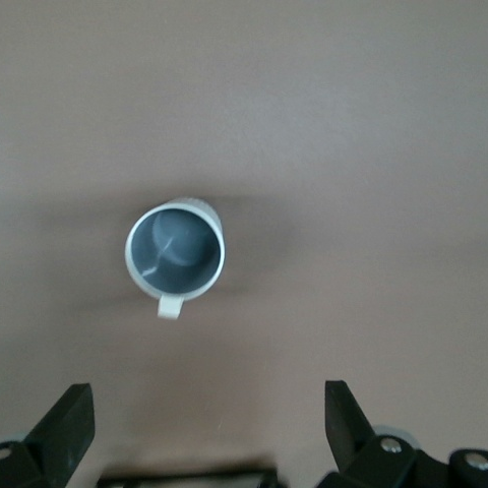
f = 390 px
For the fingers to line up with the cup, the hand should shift 0.051 m to the left.
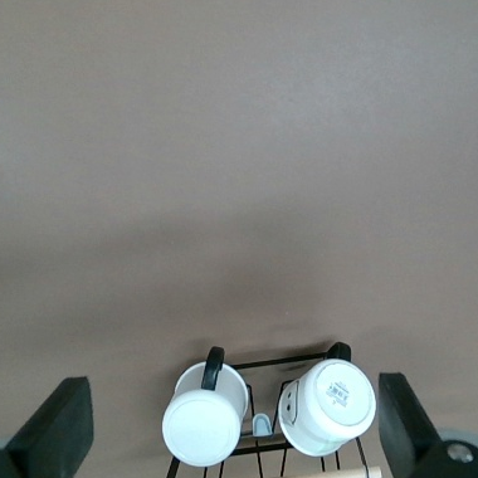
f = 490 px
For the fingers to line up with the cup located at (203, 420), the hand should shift 0.057 m to the left.
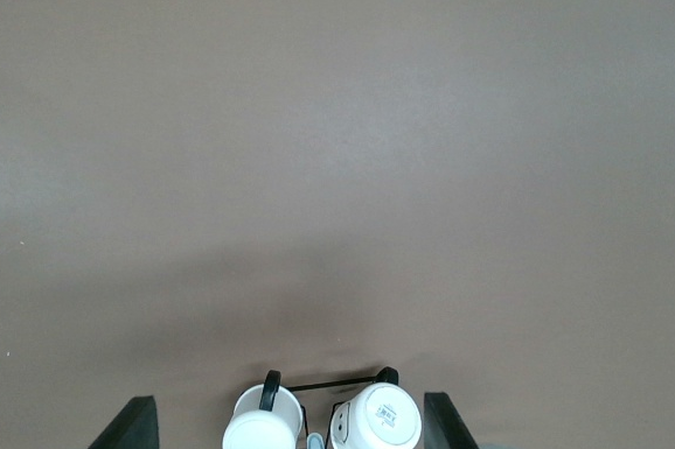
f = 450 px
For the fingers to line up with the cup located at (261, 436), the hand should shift 0.057 m to the left.
